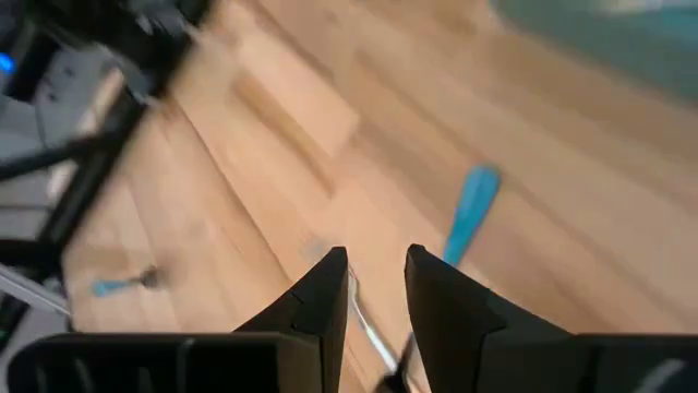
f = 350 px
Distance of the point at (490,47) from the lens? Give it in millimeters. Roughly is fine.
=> The camera is 233 millimetres from the point at (490,47).
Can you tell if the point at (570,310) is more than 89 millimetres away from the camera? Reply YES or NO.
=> YES.
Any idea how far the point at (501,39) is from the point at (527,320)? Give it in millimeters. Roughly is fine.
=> Estimated: 219 millimetres.
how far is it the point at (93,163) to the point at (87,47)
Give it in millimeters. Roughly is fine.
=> Roughly 178 millimetres in a straight line.
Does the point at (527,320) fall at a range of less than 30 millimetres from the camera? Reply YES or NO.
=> NO.
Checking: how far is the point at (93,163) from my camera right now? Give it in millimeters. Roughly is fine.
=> The depth is 508 millimetres.
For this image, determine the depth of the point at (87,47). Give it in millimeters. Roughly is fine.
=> Maybe 400 millimetres.
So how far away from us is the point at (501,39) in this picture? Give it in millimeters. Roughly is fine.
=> I'd estimate 230 millimetres.
